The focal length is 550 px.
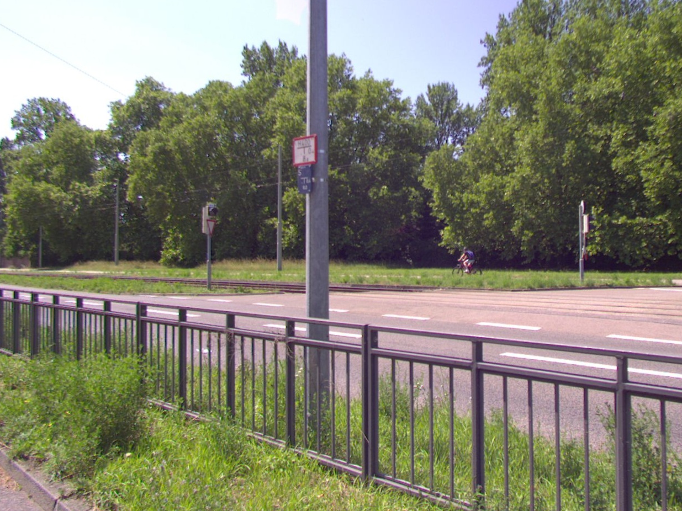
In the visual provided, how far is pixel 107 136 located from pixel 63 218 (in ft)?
42.1

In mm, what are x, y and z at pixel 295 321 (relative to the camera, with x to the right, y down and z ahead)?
(-1039, 1517, 13256)

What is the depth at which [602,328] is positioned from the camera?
10.6 meters

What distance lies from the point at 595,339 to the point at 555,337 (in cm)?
71

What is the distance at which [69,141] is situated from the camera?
78.0 m

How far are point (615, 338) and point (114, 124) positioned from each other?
8036 centimetres

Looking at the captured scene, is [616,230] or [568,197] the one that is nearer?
[616,230]

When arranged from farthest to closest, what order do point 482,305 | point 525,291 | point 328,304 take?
point 525,291
point 328,304
point 482,305

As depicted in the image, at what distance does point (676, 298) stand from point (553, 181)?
23.4 metres

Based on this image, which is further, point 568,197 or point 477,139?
point 477,139

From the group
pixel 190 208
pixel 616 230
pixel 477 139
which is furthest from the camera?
pixel 190 208

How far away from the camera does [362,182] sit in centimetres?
5666

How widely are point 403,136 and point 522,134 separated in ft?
78.6

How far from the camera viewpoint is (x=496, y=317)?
42.8 ft

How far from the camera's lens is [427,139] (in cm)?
6802

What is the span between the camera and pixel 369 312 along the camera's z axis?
1514cm

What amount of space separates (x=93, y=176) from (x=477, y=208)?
5564cm

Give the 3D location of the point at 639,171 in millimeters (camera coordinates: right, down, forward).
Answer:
(20390, -5597, 35384)

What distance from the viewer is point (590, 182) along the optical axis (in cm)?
4181

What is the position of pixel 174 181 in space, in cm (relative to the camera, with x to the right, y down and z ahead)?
(-1755, -771, 6162)

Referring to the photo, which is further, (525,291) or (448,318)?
(525,291)

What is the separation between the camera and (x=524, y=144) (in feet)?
131

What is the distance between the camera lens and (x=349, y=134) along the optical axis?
196ft
